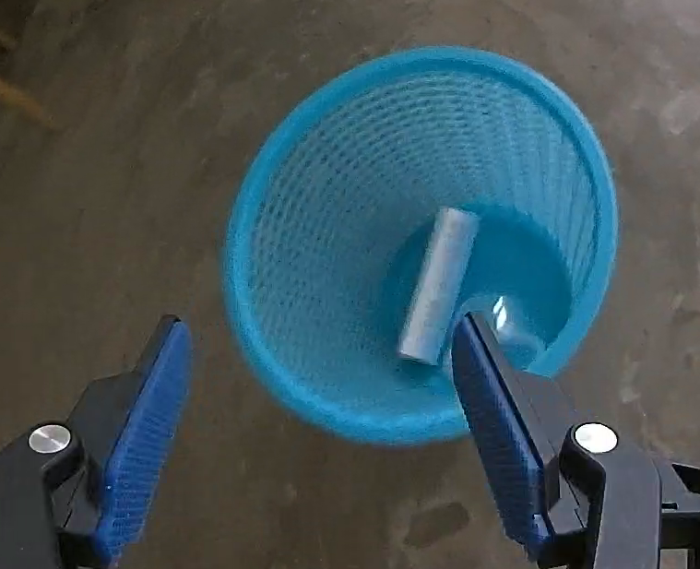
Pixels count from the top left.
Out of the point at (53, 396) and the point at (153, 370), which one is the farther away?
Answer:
The point at (53, 396).
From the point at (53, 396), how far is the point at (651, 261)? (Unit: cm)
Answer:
Roughly 75.8 cm.
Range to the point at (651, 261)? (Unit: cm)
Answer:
Roughly 44.5 cm.
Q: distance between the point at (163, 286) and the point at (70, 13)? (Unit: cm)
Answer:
Roughly 79.5 cm.
